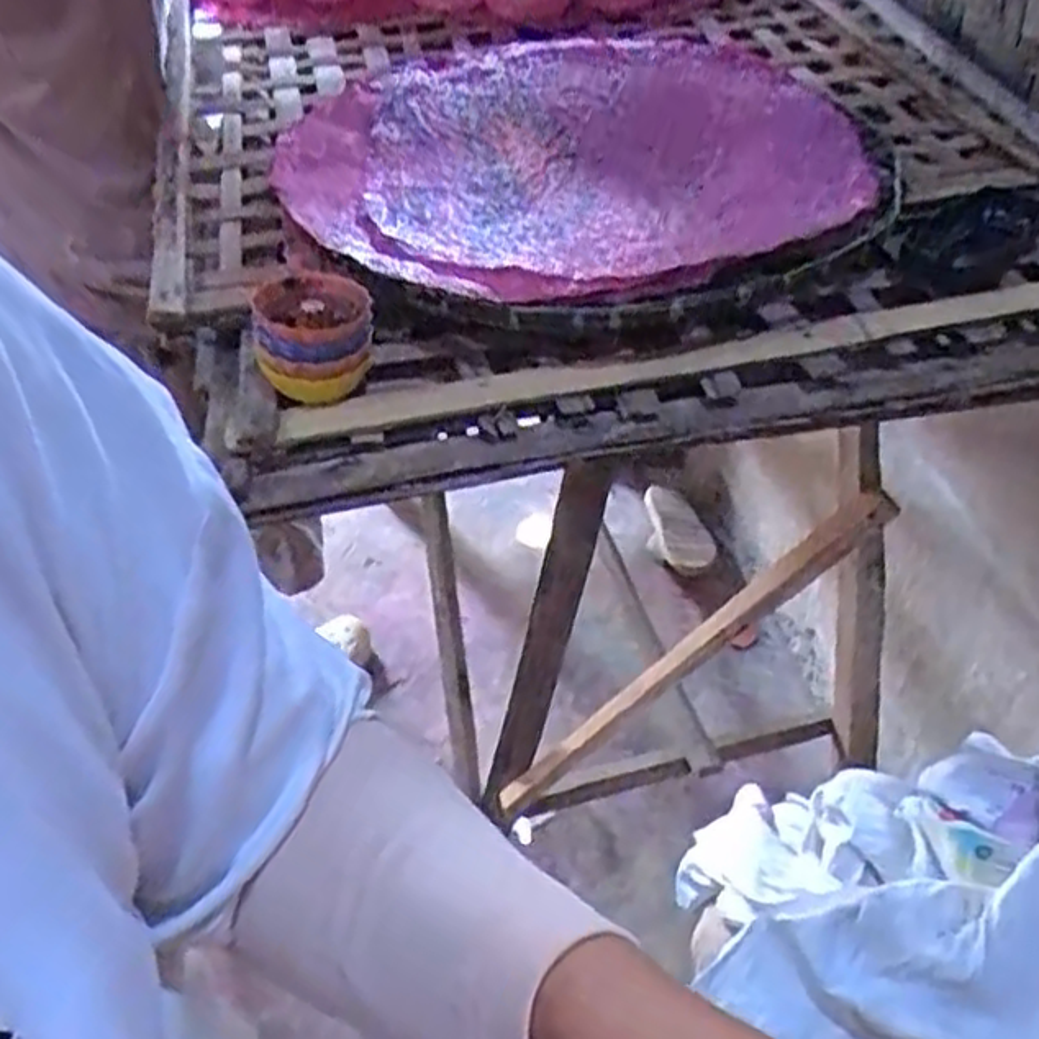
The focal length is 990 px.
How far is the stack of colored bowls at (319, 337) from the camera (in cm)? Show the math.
Edge pixels: (309, 270), (309, 406)
Real size ≈ 7.4 cm
Apparent size = 406 − 270 = 136 px
Depth = focal length × real size / apparent size = 990 × 7.4 / 136 = 53.9 cm
